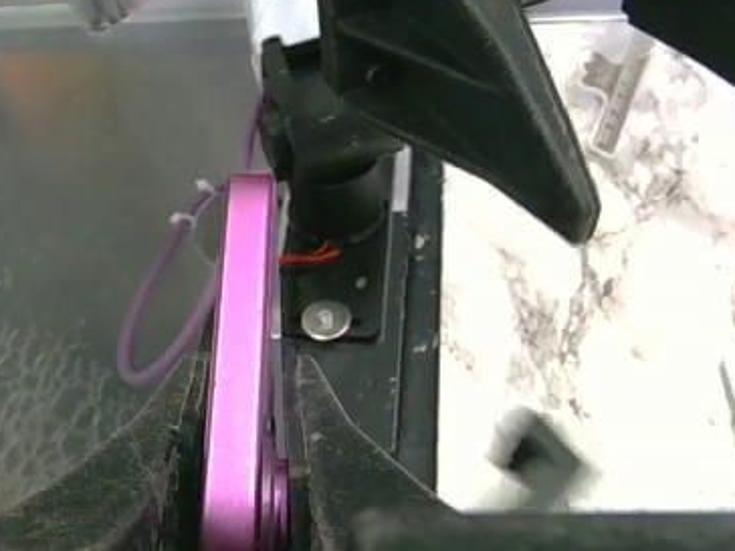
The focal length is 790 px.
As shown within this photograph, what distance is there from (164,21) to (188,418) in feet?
2.284

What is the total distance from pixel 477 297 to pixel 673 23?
29.6 centimetres

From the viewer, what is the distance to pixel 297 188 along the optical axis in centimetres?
49.8

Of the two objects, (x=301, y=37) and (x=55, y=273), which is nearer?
(x=301, y=37)

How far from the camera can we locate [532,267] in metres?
0.520

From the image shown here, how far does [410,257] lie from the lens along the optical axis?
536 mm

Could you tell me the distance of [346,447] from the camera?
0.096 meters

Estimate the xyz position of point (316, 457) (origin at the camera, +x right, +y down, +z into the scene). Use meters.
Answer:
(-0.006, 0.021, 0.092)

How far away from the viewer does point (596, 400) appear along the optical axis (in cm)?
45.8

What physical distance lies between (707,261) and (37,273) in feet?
1.463

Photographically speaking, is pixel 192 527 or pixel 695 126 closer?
pixel 192 527

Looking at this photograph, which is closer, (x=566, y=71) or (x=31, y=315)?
(x=31, y=315)

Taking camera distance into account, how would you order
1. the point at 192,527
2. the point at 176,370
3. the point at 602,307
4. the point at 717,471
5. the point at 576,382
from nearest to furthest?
the point at 192,527, the point at 176,370, the point at 717,471, the point at 576,382, the point at 602,307

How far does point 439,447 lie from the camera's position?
44.6 centimetres

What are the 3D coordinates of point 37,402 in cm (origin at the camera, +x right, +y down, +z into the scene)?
(-20.6, 8.0, 47.6)

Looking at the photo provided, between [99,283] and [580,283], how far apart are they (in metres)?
0.318

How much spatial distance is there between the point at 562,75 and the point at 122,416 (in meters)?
0.409

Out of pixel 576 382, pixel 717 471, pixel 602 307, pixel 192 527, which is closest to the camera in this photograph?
pixel 192 527

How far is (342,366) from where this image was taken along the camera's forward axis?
48.2cm

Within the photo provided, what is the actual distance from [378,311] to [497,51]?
33.9cm

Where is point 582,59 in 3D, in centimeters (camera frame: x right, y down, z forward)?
(16.3, -16.5, 62.2)

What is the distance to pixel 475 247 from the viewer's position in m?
0.534

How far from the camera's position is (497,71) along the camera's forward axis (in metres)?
0.170
